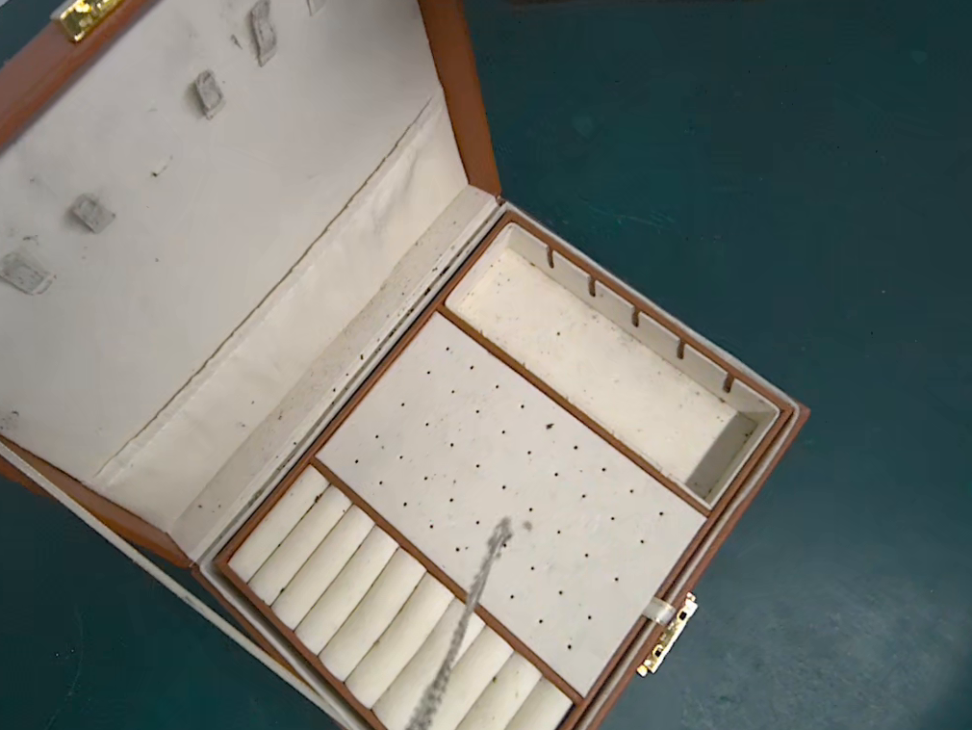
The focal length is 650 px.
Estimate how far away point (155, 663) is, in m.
0.335
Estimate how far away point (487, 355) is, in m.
0.302
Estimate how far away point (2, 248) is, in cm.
18.7
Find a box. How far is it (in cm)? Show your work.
Pixel: (194, 264)
Edges: (17, 56), (707, 560)
Span in the image = sqrt((707 - 17)^2 + (560 - 56)^2) = 854 px
True span: about 28.7 cm
Depth = focal length * true span / span in the image = 650 * 28.7 / 854 = 21.8 cm
